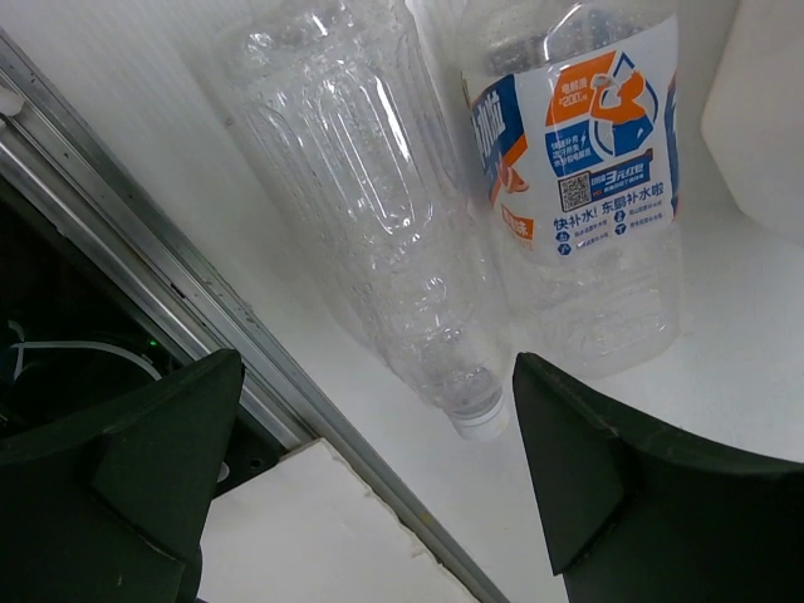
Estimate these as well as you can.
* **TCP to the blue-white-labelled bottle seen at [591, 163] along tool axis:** 59 mm
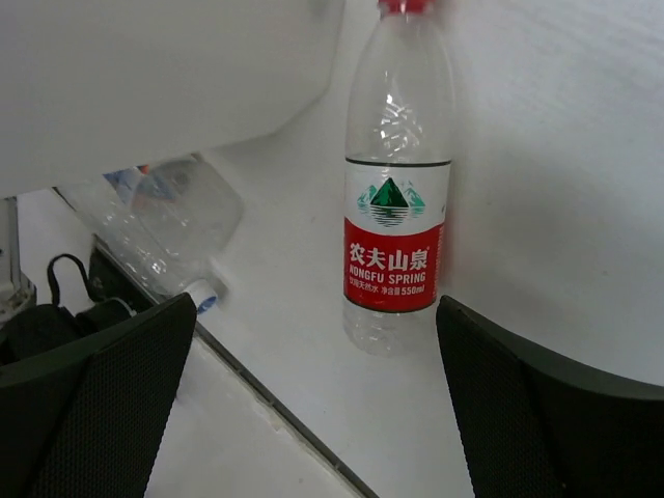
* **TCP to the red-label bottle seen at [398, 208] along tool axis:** 84 mm
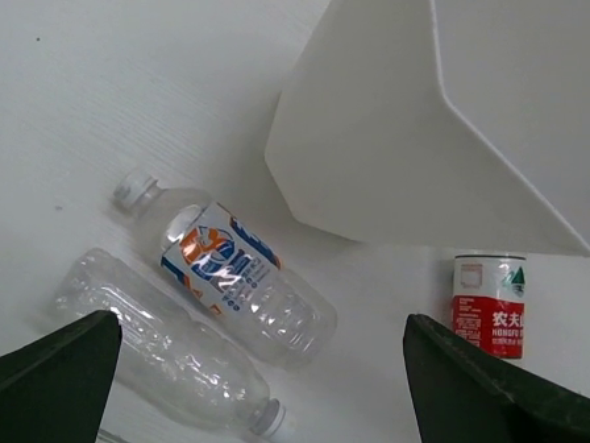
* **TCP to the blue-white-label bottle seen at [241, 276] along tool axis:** 152 mm
